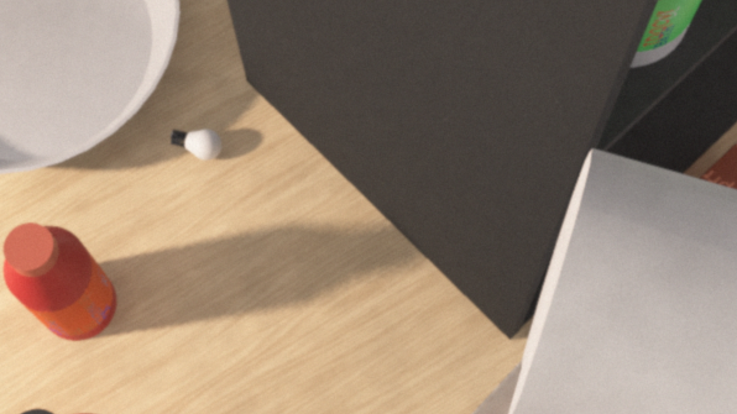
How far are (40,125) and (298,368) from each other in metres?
0.262

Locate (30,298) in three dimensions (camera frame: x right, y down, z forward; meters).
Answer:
(-0.207, 0.056, 0.727)

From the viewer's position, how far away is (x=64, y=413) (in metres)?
0.796

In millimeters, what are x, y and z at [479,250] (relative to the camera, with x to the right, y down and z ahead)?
(66, 26, 720)

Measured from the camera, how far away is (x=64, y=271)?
0.724 m

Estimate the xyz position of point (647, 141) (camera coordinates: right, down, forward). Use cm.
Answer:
(19.5, -4.6, 84.9)

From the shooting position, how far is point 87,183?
853mm

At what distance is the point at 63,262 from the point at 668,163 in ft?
1.366

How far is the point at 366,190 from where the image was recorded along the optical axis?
830 mm

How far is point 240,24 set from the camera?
78.3 centimetres

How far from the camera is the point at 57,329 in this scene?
78.4 cm

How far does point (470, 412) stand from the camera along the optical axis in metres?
0.793

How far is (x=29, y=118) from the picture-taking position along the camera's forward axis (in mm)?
867

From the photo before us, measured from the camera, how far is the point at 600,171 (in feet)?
1.369
